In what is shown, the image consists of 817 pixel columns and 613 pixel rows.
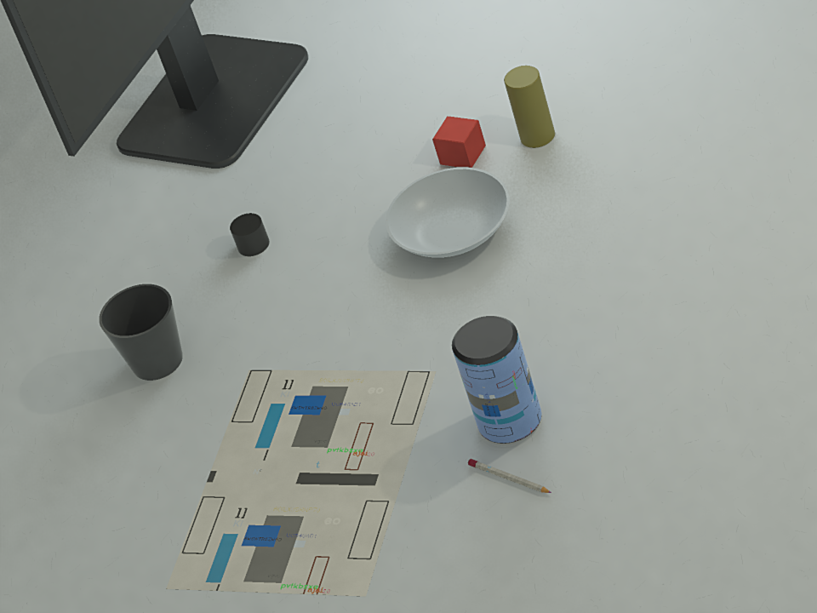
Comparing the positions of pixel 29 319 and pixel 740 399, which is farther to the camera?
pixel 29 319

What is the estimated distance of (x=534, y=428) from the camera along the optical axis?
101.14 inches

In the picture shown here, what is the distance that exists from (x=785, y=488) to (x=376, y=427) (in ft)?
1.43

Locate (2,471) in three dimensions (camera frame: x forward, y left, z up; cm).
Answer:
(272.1, 42.8, -17.4)

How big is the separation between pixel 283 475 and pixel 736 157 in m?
0.61

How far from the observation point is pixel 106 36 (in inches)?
113.08

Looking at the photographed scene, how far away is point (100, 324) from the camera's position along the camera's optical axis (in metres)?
2.73

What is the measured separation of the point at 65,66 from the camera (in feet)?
9.23

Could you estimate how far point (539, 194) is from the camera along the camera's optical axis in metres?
2.83

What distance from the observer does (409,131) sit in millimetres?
2962

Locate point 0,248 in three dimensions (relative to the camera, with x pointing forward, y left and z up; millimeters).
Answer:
(2991, 473, 68)

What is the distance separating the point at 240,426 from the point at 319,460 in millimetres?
110

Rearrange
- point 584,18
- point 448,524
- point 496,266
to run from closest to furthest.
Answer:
point 448,524
point 496,266
point 584,18

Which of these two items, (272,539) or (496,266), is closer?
(272,539)

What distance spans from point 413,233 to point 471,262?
0.08m

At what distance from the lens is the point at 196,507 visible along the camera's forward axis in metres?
2.61

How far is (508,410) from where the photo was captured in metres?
2.54
